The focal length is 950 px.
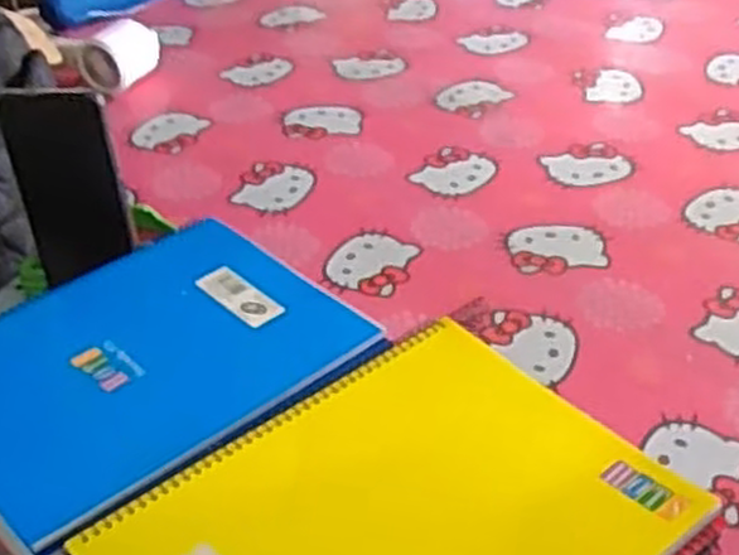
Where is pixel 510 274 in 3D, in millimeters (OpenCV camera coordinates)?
(114, -2, 765)

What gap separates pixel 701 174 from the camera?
862 mm

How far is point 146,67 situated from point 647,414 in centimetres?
70.6

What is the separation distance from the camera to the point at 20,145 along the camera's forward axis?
0.699 metres

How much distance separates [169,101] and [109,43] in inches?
3.23

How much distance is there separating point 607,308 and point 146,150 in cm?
48.6

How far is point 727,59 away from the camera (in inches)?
41.43

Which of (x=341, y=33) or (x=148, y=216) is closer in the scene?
(x=148, y=216)

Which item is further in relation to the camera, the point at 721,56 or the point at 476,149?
the point at 721,56

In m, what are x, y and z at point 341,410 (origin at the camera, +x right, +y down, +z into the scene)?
(-0.015, 0.073, 0.516)

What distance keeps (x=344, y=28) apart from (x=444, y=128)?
0.295 m

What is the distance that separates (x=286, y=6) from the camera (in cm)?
126.6

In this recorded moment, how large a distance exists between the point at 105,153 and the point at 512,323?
322 mm

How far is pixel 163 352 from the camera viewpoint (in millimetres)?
624

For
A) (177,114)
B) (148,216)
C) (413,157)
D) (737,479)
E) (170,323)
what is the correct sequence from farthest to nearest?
(177,114), (413,157), (148,216), (170,323), (737,479)

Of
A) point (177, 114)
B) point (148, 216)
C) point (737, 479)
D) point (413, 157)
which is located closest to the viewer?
point (737, 479)

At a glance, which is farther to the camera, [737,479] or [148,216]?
[148,216]

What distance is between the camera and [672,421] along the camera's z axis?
614mm

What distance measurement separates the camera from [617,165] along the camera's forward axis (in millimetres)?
886

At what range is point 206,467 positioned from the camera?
486mm

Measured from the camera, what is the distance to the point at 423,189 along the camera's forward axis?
34.43 inches

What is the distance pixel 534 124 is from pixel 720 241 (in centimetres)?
25.3

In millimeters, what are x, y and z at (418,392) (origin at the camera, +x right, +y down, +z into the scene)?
(27, 65, 527)
